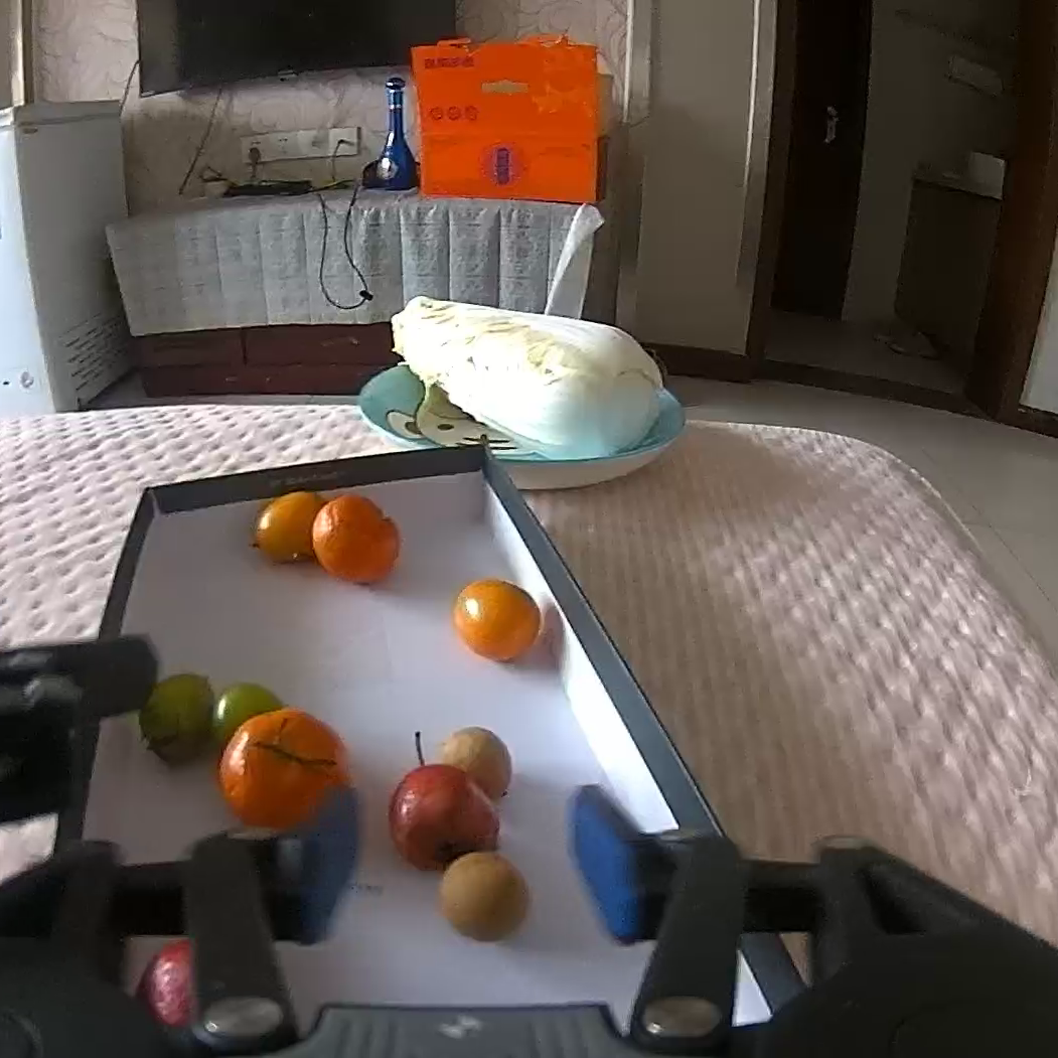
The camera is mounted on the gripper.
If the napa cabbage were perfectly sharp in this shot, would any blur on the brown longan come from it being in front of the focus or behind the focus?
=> in front of the focus
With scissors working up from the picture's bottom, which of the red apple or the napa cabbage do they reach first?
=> the red apple
